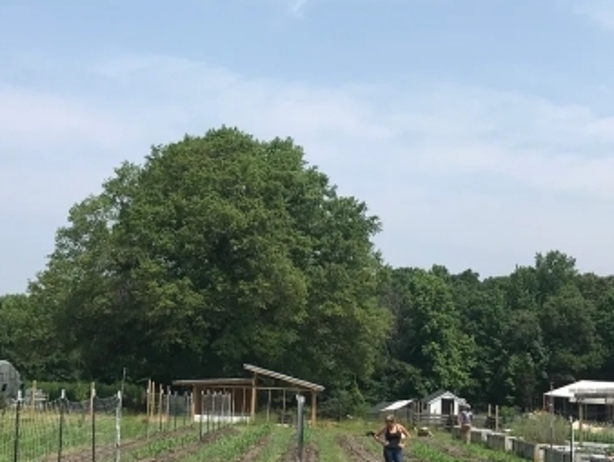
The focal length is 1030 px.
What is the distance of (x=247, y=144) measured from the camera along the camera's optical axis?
191ft

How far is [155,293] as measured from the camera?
50.9 metres

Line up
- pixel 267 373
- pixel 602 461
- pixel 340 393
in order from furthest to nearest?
pixel 340 393, pixel 267 373, pixel 602 461

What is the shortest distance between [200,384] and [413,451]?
20365 millimetres

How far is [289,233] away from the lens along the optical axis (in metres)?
55.7

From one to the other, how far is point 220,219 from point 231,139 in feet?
23.8

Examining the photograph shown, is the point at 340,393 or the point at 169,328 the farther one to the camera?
the point at 340,393

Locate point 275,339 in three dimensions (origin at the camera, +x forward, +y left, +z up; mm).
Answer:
(53340, 1656, -5596)

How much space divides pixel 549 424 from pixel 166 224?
25.4 meters

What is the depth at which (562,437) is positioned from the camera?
1357 inches

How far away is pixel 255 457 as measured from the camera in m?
26.6

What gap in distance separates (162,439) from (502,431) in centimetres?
1667

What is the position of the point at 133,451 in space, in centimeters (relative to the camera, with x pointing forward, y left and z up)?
(2671, 452, -574)

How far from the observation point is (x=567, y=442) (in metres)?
32.8

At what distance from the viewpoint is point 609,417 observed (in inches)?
2109

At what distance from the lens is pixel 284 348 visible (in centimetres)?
5604

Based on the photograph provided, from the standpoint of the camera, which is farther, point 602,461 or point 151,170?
point 151,170

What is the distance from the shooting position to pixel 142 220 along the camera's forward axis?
52.8m

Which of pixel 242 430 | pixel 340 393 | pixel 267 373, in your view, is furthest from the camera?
pixel 340 393

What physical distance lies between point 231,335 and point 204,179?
8.31 m

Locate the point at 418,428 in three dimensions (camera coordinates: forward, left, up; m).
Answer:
(48.25, -5.20, -9.20)

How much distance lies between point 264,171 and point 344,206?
22.1 feet
